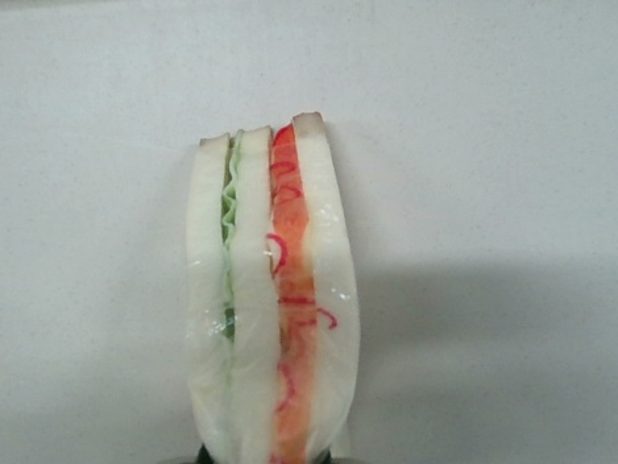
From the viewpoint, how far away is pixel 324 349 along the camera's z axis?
0.135 metres

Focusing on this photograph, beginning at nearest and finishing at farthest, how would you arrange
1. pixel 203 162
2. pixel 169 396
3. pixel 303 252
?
pixel 303 252
pixel 203 162
pixel 169 396

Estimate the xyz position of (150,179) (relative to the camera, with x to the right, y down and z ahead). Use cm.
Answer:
(-6.2, -2.0, 20.4)

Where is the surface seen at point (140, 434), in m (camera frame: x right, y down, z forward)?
(-0.072, 0.086, 0.211)

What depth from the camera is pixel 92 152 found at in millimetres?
203

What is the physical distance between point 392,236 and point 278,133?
0.197 ft

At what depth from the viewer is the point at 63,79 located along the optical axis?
20.1cm

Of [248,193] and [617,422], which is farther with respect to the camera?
[617,422]

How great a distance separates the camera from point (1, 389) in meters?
0.210

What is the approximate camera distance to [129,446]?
8.33 inches

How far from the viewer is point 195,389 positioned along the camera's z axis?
13.2cm

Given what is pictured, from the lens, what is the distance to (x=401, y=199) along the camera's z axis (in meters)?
0.205

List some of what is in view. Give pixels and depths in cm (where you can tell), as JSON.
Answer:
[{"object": "sandwich", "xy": [270, 306], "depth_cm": 14.3}, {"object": "tray", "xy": [546, 146]}]

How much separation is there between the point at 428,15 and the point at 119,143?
0.129 meters

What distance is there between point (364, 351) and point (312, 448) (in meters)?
0.093

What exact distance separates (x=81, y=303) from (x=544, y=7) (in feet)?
0.708

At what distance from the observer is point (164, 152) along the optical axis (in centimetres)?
20.3
